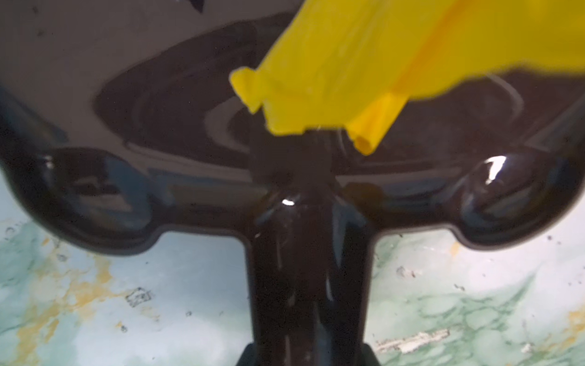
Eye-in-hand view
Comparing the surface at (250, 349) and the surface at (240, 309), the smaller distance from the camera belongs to the surface at (250, 349).
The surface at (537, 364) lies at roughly 5 inches from the camera.
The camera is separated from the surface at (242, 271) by 4 inches.
